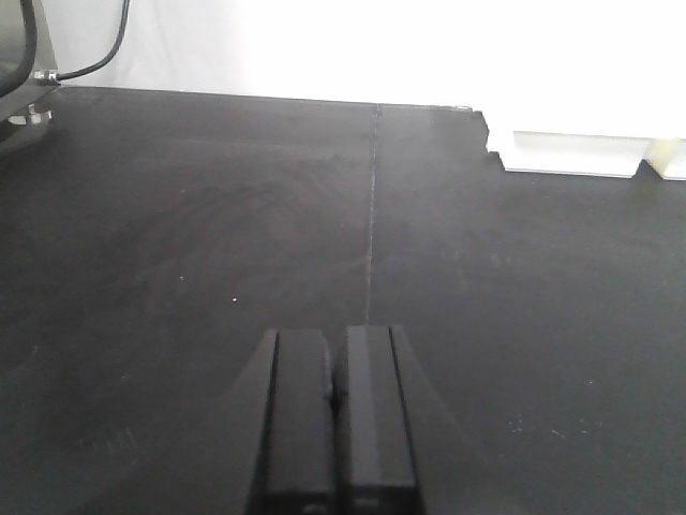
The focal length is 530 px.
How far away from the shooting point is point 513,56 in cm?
68.7

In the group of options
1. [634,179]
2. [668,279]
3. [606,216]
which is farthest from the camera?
[634,179]

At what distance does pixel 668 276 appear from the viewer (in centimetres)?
40.6

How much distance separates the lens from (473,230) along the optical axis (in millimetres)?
457

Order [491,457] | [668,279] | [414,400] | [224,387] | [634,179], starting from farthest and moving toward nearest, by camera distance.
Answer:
[634,179] → [668,279] → [224,387] → [491,457] → [414,400]

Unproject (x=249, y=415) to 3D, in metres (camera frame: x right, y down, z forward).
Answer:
(-0.013, 0.028, 0.083)

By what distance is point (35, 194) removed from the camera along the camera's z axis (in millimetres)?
495

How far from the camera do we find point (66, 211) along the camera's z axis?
46.8cm

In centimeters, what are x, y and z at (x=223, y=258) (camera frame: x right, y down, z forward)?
(-8.5, 1.9, 41.3)

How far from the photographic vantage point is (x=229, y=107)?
2.303 feet

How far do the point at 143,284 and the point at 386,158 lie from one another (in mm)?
307

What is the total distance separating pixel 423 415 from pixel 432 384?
0.241m

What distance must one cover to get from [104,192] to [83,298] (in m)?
0.163

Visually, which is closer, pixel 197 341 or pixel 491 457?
pixel 491 457

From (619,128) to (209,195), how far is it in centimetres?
39.0

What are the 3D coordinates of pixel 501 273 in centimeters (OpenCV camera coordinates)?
(13.0, 3.0, 40.5)

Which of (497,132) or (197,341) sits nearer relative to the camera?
(197,341)

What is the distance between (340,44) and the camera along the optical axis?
28.01 inches

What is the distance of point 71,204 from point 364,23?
43.1 centimetres

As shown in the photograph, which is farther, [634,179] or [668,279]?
[634,179]

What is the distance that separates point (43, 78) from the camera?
0.622m

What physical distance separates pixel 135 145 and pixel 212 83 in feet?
0.665

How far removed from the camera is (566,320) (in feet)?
1.182
